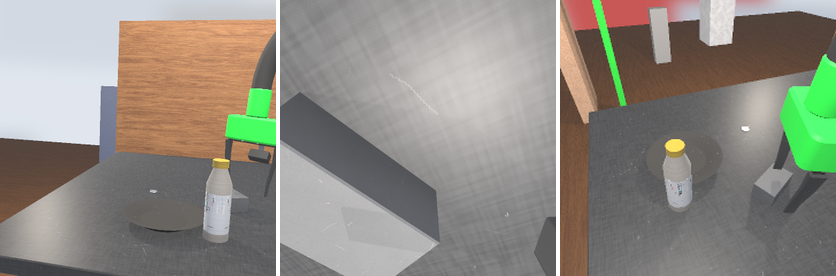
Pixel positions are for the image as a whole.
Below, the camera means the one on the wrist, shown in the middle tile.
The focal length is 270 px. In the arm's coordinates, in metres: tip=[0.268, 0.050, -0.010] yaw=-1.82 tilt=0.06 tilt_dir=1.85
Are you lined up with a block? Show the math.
Block: at (331, 195)
Spot straight below the gripper: (410, 165)
Offset right in the image ~ -0.027 m
Offset up in the image ~ 0.009 m, ignoring height (the point only appears below the landing spot because of the viewpoint)
Image right, in the arm's axes = (cos(yaw), sin(yaw)) = (cos(-1.82), sin(-1.82)) = (-0.247, -0.969)
Image up, in the arm's axes = (-sin(yaw), cos(yaw)) = (0.969, -0.247)
Move = offset right * image right + offset up * image up = -0.027 * (-0.247, -0.969) + 0.009 * (0.969, -0.247) = (0.015, 0.024) m
Target = tip + move = (0.268, 0.050) + (0.015, 0.024) = (0.283, 0.074) m
Length of the move = sqrt(0.015**2 + 0.024**2) = 0.028 m
Lined up (within 0.02 m)? 0.028 >= 0.02, so no
